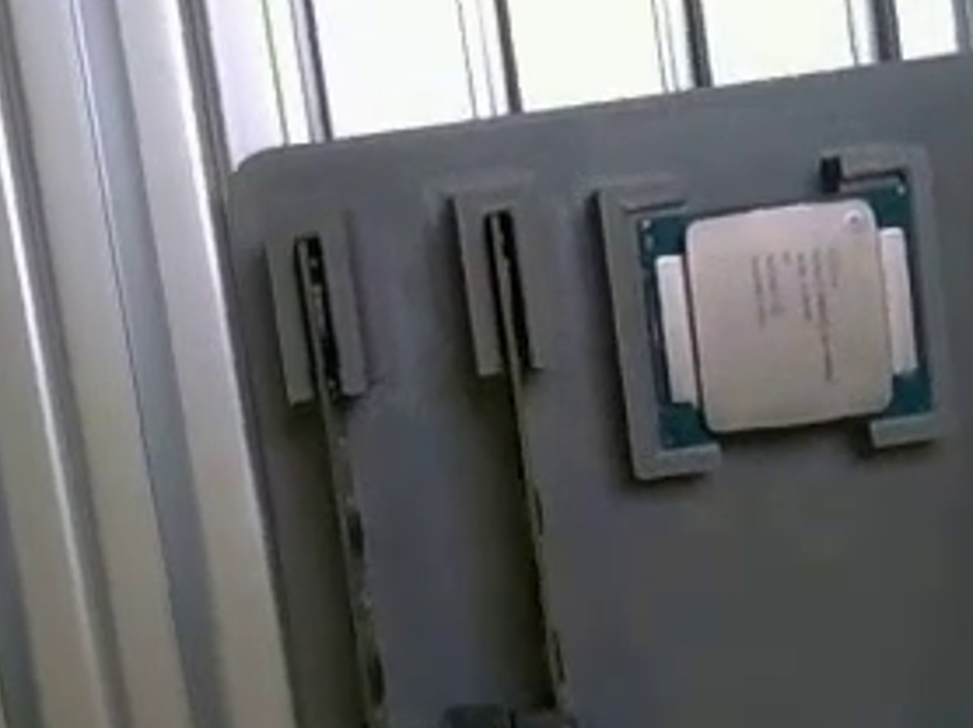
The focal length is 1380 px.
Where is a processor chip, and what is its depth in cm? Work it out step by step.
Pixel: (799, 348)
Edge pixels: (785, 209), (813, 421)
Apparent size = sqrt((813 - 785)^2 + (421 - 209)^2) = 214 px
True size: about 4.2 cm
Depth = focal length * true size / apparent size = 1380 * 4.2 / 214 = 27.1 cm
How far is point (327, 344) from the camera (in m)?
0.26
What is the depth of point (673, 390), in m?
0.27
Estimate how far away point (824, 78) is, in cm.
27.8
